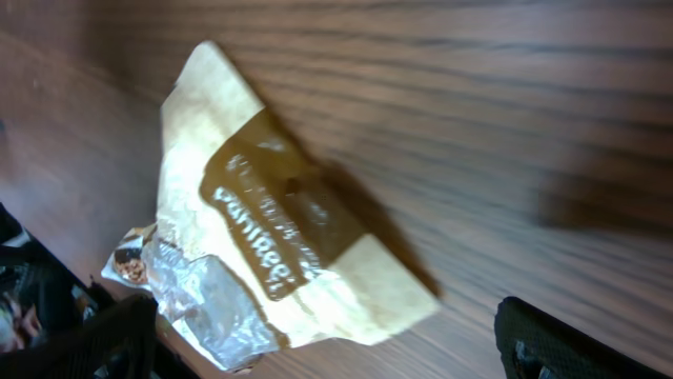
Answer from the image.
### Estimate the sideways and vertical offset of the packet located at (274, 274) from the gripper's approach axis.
left by 3 centimetres; down by 3 centimetres

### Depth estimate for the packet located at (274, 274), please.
~16 centimetres

